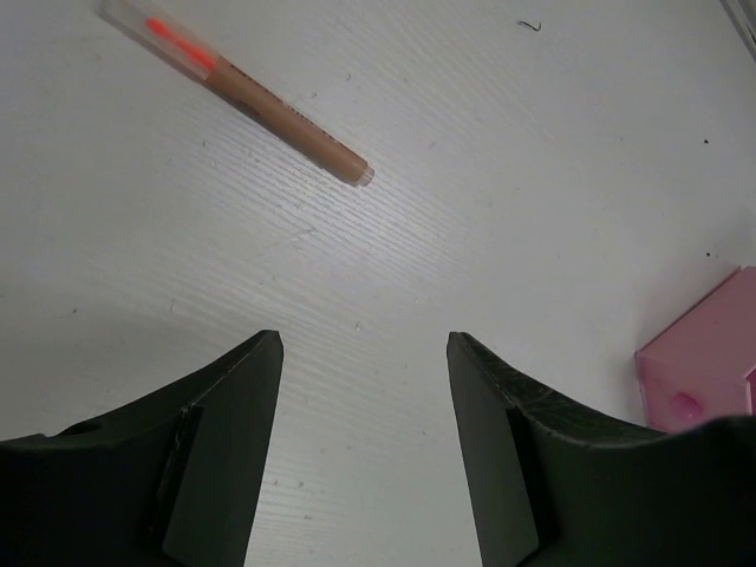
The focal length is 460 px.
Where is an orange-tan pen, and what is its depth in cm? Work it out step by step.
Pixel: (266, 108)
Opposite edges: (228, 103), (247, 74)
Size in the image = sqrt((247 - 228)**2 + (103 - 74)**2) = 35 px
Real size ~ 1.4 cm
Depth = focal length * real size / size in the image = 460 * 1.4 / 35 = 18.4 cm
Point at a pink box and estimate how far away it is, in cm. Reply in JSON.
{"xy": [703, 372], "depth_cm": 31.4}
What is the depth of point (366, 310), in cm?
23.5
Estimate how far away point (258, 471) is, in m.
0.121
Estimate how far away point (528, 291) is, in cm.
29.0
